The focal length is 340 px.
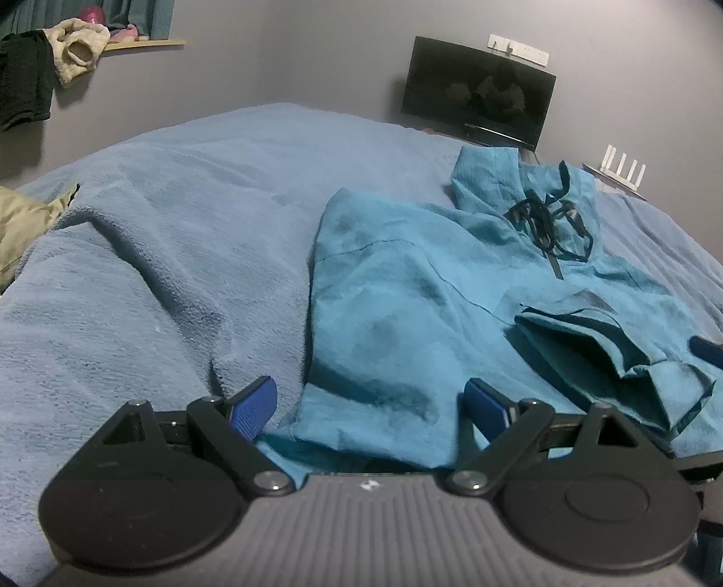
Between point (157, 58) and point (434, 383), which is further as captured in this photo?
point (157, 58)

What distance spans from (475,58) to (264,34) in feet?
4.763

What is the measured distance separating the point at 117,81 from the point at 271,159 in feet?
4.626

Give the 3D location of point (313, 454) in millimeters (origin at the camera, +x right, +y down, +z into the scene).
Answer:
(-23, 69, 135)

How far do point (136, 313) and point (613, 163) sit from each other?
2165 millimetres

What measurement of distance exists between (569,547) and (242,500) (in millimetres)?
61

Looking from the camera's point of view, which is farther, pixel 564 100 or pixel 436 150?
pixel 564 100

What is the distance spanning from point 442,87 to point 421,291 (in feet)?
5.568

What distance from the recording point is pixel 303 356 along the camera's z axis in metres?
0.229

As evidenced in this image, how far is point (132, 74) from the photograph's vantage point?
3.509 feet

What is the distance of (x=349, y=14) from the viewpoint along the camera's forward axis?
1.524 m

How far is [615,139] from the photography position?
1368mm

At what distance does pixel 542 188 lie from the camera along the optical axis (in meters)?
0.482

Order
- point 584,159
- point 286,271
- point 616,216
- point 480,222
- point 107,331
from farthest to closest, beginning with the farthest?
point 584,159, point 616,216, point 480,222, point 286,271, point 107,331

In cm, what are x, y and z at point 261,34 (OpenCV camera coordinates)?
(-71.4, -179.3, 169.3)

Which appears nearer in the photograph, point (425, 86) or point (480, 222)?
point (480, 222)

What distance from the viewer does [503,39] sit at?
1.347 metres

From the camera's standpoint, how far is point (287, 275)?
0.288m

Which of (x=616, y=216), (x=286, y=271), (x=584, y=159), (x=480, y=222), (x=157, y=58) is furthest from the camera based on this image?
(x=584, y=159)

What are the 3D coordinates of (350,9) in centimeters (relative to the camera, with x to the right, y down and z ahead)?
(-9.3, -177.6, 150.0)

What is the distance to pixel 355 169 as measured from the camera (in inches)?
21.01

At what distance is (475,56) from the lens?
130.3cm

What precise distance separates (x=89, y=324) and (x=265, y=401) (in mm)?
113
